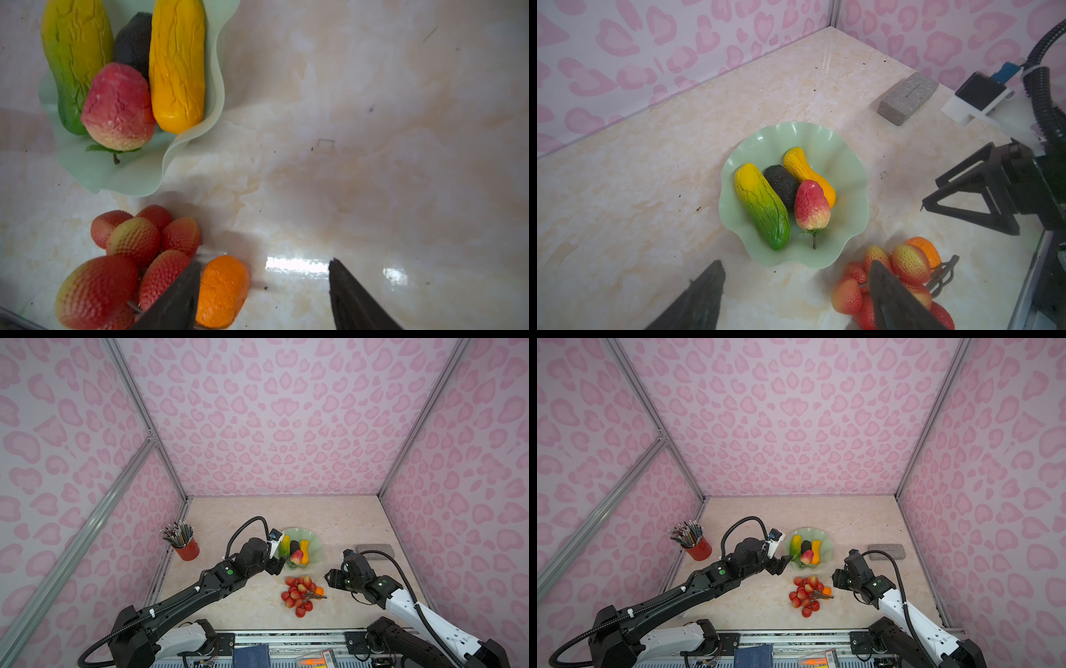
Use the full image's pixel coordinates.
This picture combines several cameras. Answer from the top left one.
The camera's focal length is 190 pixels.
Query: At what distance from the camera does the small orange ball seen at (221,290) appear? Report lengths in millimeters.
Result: The small orange ball seen at (221,290) sits about 141mm away.
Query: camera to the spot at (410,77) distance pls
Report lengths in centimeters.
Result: That's 13.4cm.
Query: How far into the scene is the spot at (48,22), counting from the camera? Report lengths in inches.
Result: 6.1in or so.
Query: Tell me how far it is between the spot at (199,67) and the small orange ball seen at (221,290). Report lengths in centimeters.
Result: About 18.0cm.
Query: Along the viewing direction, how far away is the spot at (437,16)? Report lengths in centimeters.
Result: Around 12.9cm.
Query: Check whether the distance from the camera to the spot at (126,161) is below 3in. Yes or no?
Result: no
